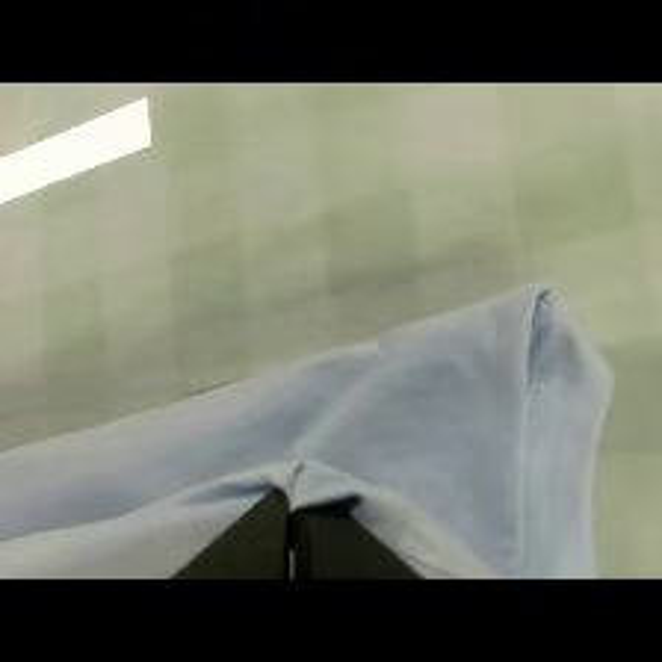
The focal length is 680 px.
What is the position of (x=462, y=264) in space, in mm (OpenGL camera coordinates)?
(67, 40, -261)

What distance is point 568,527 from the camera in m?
0.23

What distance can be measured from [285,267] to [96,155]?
12.7 cm

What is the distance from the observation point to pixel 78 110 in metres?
0.35

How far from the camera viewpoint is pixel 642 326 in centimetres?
23.1

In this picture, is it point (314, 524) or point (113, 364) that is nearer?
point (314, 524)

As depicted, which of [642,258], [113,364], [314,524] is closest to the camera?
[314,524]

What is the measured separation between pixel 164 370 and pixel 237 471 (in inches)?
2.60

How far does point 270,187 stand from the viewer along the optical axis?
11.84 inches

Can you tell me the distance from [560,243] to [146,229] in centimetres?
18.6

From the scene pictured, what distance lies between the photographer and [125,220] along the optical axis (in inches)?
13.07

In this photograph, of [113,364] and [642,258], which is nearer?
[642,258]

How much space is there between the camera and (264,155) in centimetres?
30.4

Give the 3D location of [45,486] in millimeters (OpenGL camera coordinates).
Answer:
(-112, -55, -314)

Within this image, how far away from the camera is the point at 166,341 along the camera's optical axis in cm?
31.4

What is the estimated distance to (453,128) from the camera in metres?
0.27

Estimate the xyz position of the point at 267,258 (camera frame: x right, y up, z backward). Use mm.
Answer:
(-9, 48, -298)

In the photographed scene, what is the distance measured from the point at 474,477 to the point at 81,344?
20.0cm

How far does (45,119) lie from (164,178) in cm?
8.6

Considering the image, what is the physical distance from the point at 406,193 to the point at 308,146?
5.1 cm

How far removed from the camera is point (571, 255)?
244mm

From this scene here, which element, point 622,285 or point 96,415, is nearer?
point 622,285

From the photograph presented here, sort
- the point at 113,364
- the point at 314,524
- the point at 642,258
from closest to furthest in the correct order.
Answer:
the point at 314,524, the point at 642,258, the point at 113,364
